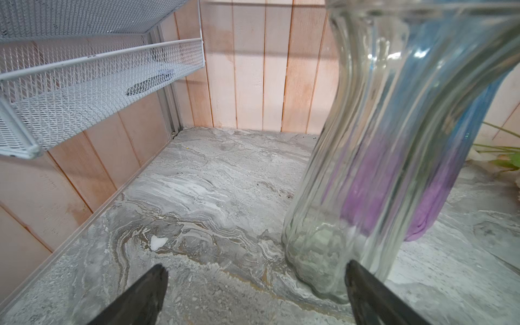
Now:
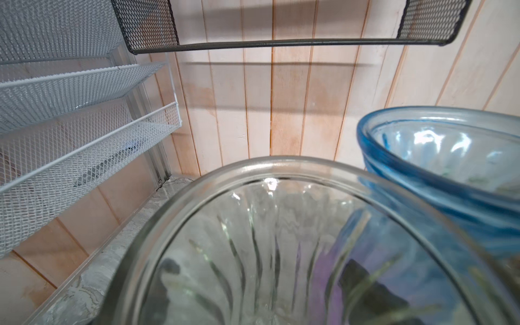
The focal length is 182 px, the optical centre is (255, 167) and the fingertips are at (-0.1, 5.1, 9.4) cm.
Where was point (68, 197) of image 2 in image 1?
[119, 102]
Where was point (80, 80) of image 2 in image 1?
out of view
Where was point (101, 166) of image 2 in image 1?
[144, 84]
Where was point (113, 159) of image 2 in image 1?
[152, 81]
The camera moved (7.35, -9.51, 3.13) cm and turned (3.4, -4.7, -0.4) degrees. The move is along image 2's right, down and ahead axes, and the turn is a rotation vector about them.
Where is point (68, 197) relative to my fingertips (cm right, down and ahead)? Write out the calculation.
In image 1: (119, 102)
Lens distortion: small
With the camera's turn undone = (119, 102) rotated by (-3.4, 4.7, 0.4) degrees = (144, 116)
Shift in y = 116 - 197 = -81 px
Pixels from centre = 116 - 167 = -51 px
Depth = (focal length × move down - pixels from centre × move ahead) / shift = (182 × (-9.51) - (-51) × 3.13) / (-81) = (-1730.82 - (-159.63)) / (-81) = -1571.19 / (-81) = 19.4 cm
Right of the camera ≈ -19.9 cm
Down from the camera ≈ 2.9 cm
From the fingertips = (right, down, depth) - fingertips = (-19.9, 2.9, 19.4) - (-0.1, 5.1, 9.4) = (-19.8, -2.2, 10.0) cm
Between the fingers? no
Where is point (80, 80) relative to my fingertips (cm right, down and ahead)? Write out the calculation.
In image 1: out of view, so can't triangulate
Estimated depth ≈ 19.6 cm
Right of the camera ≈ -18.7 cm
Down from the camera ≈ -8.8 cm
From the fingertips = (right, down, depth) - fingertips = (-18.7, -8.8, 19.6) - (-0.1, 5.1, 9.4) = (-18.6, -13.9, 10.2) cm
Between the fingers? no
